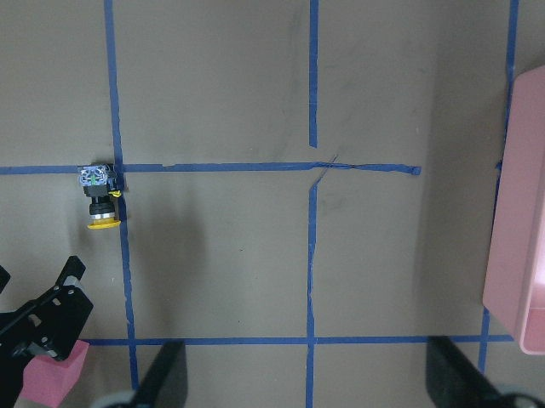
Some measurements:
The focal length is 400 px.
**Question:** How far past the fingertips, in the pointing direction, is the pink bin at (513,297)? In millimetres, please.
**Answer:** 281

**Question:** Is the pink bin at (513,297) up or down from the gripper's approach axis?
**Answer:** down

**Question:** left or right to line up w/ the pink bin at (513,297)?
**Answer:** right

